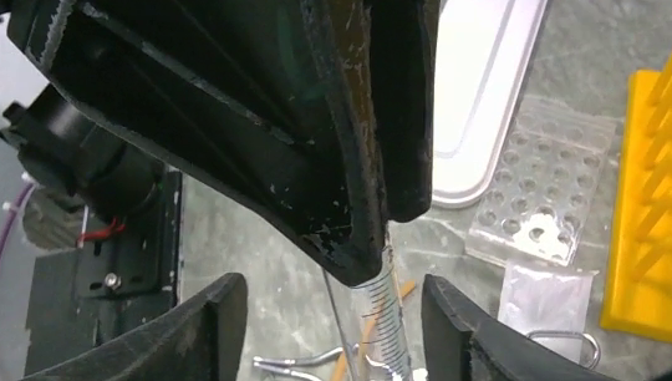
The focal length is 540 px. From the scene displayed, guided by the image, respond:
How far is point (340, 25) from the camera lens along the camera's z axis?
0.279ft

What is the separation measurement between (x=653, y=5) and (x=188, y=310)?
0.56 m

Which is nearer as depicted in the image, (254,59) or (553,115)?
(254,59)

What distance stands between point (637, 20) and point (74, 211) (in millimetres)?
547

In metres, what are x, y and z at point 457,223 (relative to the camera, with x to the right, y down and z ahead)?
(0.098, 0.027, 0.434)

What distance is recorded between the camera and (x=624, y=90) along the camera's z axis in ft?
1.55

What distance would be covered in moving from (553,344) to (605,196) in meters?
0.14

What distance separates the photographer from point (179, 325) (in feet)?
0.35

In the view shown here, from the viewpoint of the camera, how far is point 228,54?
4.07 inches

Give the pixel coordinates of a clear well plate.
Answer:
[551, 184]

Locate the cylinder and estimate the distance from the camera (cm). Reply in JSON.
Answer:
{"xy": [383, 334], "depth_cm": 14.5}

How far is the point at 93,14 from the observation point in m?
0.10

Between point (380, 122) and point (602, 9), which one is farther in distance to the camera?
point (602, 9)

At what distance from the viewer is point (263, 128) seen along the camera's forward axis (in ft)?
0.37

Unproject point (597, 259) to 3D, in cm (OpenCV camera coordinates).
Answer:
(20.0, 5.3, 40.1)

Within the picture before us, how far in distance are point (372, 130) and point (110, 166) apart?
359 millimetres

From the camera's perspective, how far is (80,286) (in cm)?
44.7

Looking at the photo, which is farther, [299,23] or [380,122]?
[380,122]

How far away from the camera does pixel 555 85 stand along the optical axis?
488 millimetres
